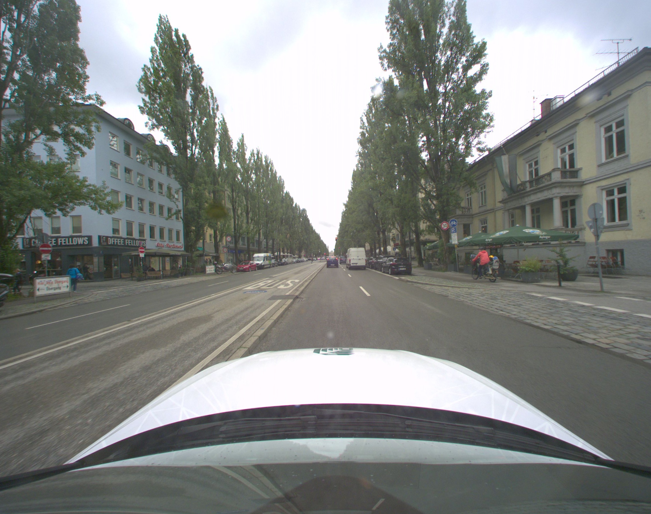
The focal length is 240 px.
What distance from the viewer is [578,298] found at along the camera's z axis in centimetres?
706

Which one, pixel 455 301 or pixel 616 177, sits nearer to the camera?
pixel 455 301

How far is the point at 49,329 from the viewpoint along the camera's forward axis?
6.04m

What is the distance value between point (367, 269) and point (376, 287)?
16.5 metres

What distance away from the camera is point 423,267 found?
84.5ft

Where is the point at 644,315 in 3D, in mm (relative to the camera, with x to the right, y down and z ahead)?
(6798, 1276, 5260)

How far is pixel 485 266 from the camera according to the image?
1217 cm

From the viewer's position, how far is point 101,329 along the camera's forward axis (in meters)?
5.75

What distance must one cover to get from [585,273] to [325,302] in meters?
16.2

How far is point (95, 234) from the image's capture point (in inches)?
912

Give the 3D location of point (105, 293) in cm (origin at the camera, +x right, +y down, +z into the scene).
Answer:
(-1251, 206, 1358)

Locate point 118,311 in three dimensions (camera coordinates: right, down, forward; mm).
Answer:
(-7118, 1845, 8182)

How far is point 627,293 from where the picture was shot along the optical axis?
7925 millimetres

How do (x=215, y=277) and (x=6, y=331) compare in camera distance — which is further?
(x=215, y=277)

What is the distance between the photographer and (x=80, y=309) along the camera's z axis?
29.6ft

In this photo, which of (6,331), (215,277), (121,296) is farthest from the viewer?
(215,277)

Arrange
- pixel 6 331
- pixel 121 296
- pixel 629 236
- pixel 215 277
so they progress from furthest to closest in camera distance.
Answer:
pixel 215 277, pixel 629 236, pixel 121 296, pixel 6 331

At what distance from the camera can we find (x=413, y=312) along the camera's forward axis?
652 centimetres

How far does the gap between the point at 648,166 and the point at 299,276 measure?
20299mm

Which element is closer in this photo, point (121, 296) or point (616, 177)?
point (121, 296)

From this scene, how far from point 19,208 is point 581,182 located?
3018 cm

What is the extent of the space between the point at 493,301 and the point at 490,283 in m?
4.27

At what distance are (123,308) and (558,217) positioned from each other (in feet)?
76.9
